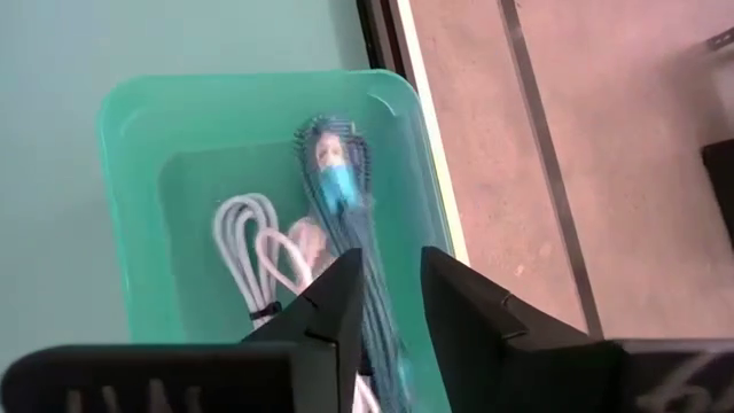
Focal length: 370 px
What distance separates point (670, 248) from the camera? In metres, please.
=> 1.51
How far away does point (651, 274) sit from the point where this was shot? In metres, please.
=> 1.44
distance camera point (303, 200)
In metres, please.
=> 0.21
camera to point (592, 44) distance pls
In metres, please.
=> 1.54
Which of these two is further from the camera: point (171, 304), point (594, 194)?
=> point (594, 194)
